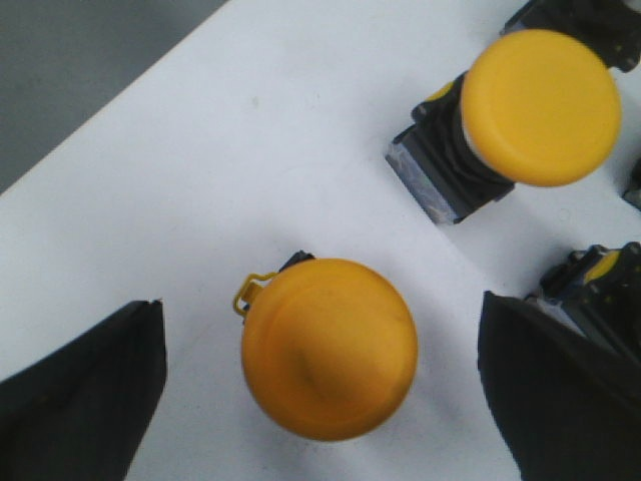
Left or right: where is the yellow button at [542, 104] relative to the jaws?
Answer: right
Compute the up-down displacement of the yellow button at [542, 104] from the gripper's pointing axis in the gripper's own frame. [centimetres] Round it. Use signs: + is up.
Answer: 6
